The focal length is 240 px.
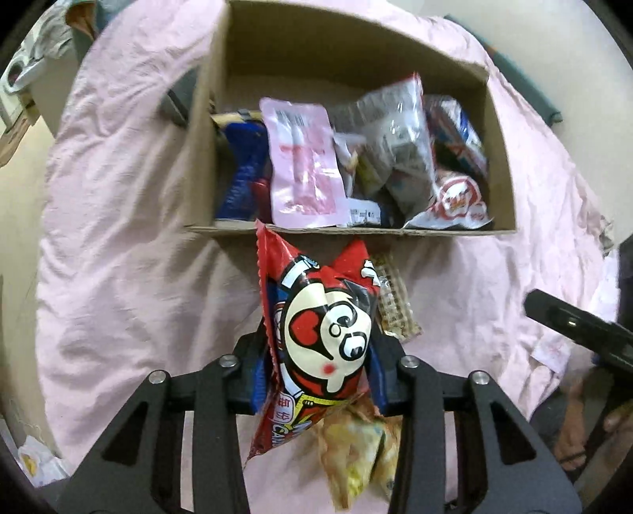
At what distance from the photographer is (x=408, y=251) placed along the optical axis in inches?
9.16

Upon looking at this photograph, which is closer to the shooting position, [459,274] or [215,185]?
[215,185]

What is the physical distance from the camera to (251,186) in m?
0.165

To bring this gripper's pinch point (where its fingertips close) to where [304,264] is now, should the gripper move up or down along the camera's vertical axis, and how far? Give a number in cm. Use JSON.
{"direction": "up", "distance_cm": 3.1}

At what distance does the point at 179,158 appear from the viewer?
0.201 metres

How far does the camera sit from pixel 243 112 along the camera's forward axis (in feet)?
0.558

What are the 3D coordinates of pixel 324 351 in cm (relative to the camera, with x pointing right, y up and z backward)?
(0.2, -3.2, -7.7)

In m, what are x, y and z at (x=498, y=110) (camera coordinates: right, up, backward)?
(0.557, 0.441, -0.495)

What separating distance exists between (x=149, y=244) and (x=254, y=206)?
97 mm

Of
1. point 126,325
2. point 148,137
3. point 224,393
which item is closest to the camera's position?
point 224,393

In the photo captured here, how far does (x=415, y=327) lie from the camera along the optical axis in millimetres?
201

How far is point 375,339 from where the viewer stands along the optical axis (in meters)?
0.090

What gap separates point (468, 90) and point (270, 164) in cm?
25.4

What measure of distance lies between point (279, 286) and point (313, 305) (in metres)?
0.014

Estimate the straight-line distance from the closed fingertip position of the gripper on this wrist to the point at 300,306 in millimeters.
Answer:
54

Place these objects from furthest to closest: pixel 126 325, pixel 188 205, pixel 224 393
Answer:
pixel 126 325 → pixel 188 205 → pixel 224 393

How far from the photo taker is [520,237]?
292 millimetres

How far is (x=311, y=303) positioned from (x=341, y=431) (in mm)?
106

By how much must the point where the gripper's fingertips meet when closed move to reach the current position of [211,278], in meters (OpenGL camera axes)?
(-0.081, 0.016, -0.041)

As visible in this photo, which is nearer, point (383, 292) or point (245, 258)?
point (245, 258)

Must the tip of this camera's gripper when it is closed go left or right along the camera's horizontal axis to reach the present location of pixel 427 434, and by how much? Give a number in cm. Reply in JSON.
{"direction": "right", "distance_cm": 2.8}

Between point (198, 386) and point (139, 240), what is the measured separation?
16.5 centimetres

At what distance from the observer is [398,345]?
0.088 m

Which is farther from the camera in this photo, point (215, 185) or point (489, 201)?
point (489, 201)

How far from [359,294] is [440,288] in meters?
0.178

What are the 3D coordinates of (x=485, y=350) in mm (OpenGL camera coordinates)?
(190, -109, -212)

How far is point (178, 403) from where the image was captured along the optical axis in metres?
0.059
